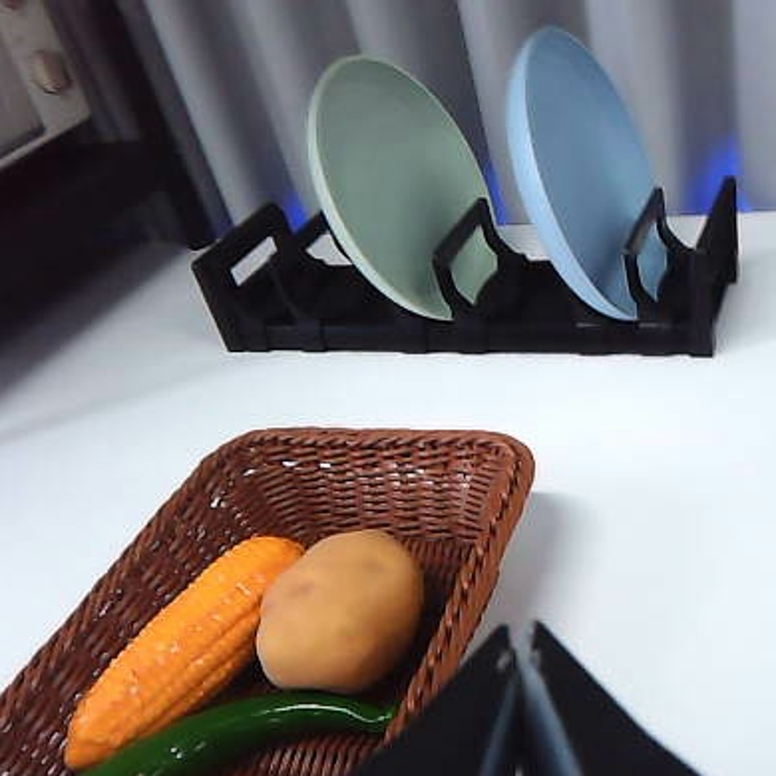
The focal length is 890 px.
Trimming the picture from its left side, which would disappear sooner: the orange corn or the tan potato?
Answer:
The orange corn
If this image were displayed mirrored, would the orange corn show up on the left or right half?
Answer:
Right
